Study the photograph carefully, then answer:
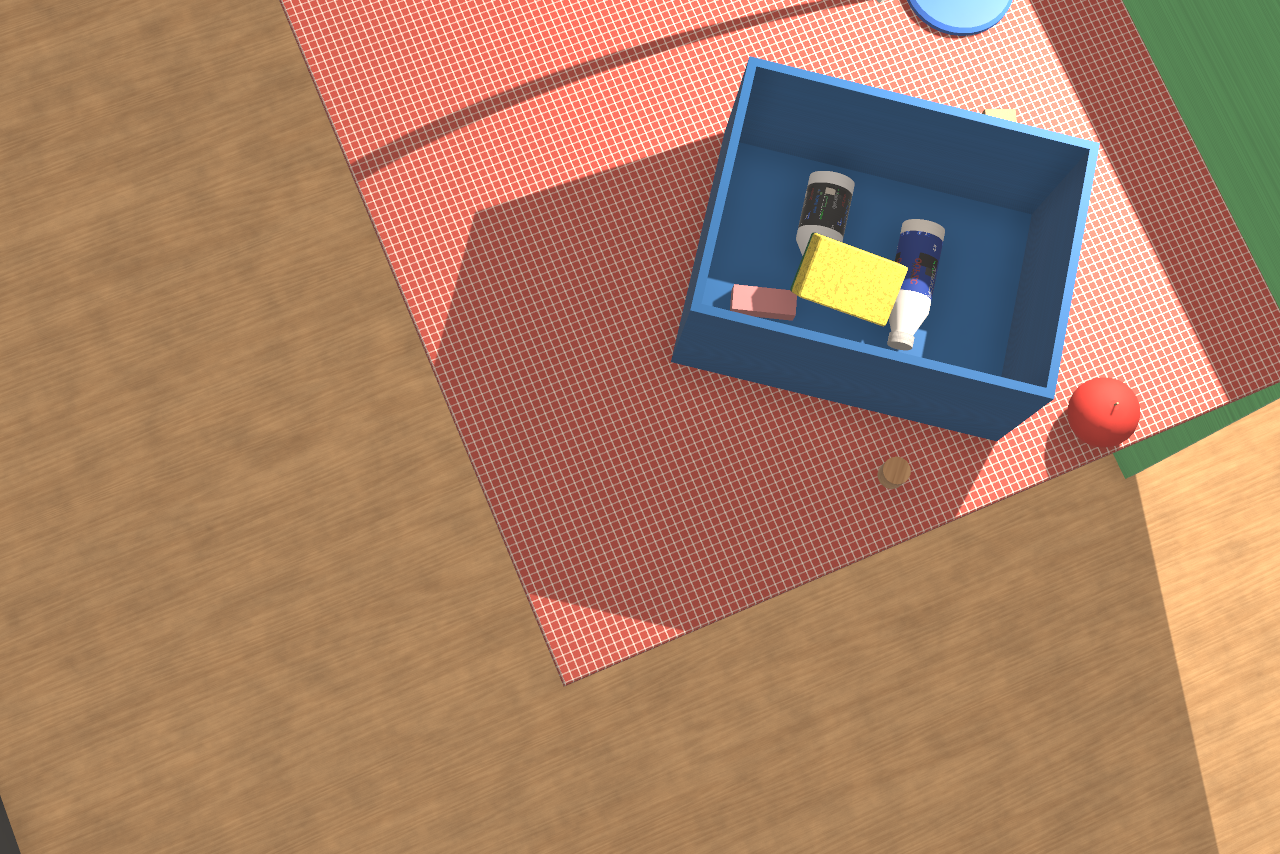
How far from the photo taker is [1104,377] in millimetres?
2045

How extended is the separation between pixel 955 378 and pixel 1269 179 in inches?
22.30

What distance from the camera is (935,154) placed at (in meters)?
2.031

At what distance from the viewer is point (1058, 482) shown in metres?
2.872

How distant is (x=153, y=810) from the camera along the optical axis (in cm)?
265.1

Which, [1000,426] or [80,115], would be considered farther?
[80,115]

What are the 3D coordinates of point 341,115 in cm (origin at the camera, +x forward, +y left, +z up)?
(209.8, 36.0, 37.5)

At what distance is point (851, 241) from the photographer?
211.1cm

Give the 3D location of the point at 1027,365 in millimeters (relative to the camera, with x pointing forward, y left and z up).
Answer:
(1971, -439, 70)

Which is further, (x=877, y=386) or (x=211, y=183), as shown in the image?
(x=211, y=183)

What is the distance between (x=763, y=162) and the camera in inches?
83.62

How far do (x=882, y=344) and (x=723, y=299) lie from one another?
198 millimetres

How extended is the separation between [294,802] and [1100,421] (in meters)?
1.377

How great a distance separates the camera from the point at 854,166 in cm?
211.8

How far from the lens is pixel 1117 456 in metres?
2.877

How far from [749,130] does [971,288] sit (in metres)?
0.330

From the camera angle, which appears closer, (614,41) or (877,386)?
(877,386)
